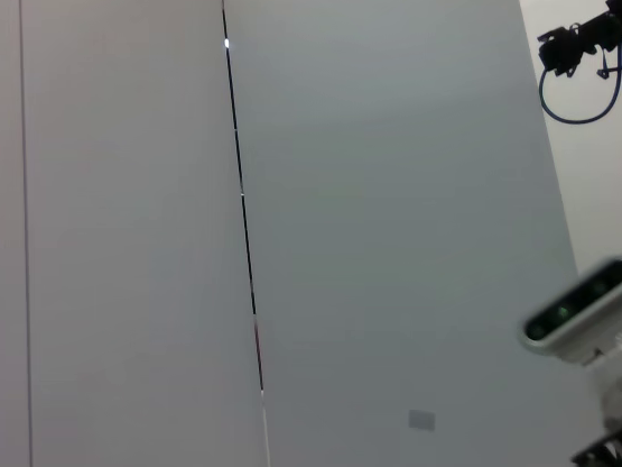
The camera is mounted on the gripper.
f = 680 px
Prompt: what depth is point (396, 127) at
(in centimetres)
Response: About 89.5 centimetres from the camera.

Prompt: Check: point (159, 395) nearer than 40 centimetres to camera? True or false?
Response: False.

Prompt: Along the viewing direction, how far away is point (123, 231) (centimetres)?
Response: Close to 70.6 centimetres.

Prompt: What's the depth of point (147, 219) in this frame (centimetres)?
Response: The camera is 74.8 centimetres from point (147, 219).

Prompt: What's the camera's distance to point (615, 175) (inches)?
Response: About 88.7 inches.

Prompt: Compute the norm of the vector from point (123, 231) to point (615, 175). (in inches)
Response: Estimated: 76.8 inches.

